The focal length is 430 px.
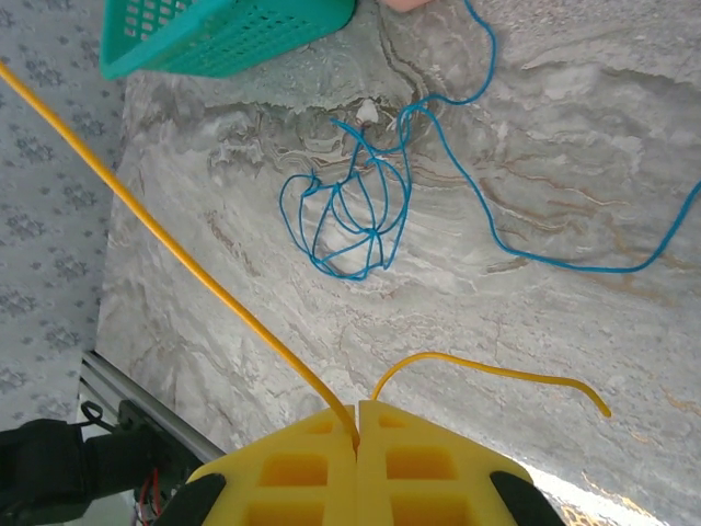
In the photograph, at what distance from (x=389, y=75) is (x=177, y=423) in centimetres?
39.8

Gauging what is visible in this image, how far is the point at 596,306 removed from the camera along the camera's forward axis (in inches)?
7.47

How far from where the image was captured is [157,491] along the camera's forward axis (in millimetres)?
461

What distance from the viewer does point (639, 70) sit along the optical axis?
0.607 feet

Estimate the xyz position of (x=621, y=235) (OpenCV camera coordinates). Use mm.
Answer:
(118, -12, 185)

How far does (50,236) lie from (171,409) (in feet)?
1.277

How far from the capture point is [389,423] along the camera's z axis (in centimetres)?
8.1

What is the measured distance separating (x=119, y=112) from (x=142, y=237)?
0.962ft

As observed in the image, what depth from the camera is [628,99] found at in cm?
18.7

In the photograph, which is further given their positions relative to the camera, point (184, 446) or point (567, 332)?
point (184, 446)

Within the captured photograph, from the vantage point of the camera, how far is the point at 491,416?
21.9 centimetres

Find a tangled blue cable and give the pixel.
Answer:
(356, 219)

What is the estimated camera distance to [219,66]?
1.271ft

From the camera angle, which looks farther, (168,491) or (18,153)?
(18,153)

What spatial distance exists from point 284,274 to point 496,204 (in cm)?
18.3

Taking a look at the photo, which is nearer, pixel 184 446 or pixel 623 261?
pixel 623 261

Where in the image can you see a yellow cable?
(195, 267)

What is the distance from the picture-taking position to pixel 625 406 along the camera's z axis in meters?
0.179

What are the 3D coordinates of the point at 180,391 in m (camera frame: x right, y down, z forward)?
(-0.184, 0.138, 0.457)
